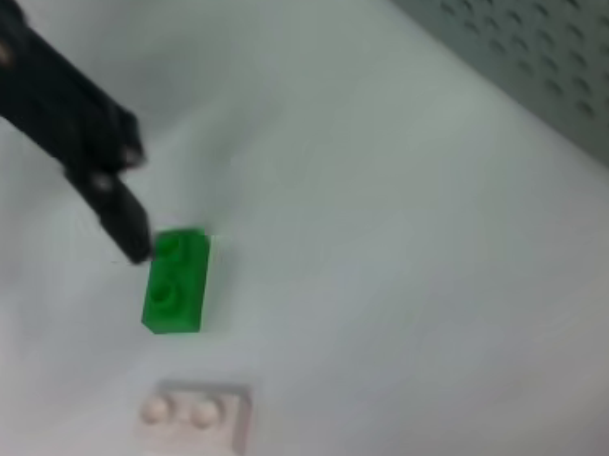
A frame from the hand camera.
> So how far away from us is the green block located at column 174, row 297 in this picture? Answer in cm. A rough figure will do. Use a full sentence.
The estimated depth of the green block located at column 174, row 297 from the camera is 29 centimeters.
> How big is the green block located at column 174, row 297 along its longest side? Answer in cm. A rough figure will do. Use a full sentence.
The actual length of the green block located at column 174, row 297 is close to 3 centimeters.
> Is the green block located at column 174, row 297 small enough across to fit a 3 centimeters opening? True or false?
True.
